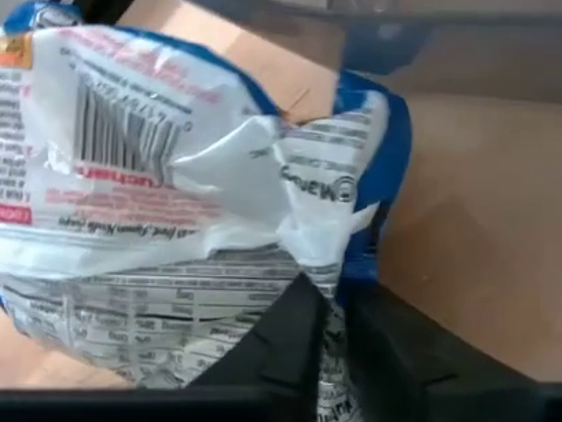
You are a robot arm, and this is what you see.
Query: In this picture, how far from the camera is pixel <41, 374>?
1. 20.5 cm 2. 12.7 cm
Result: 1.
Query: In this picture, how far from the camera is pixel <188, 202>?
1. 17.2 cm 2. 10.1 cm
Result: 2.
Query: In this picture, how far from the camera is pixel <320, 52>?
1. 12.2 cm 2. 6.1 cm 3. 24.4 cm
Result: 1.
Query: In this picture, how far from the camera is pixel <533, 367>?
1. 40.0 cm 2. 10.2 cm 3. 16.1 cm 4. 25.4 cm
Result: 2.
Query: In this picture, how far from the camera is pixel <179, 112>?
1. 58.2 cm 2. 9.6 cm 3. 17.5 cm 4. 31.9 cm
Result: 2.
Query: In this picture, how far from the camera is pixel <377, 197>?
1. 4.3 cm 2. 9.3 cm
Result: 2.
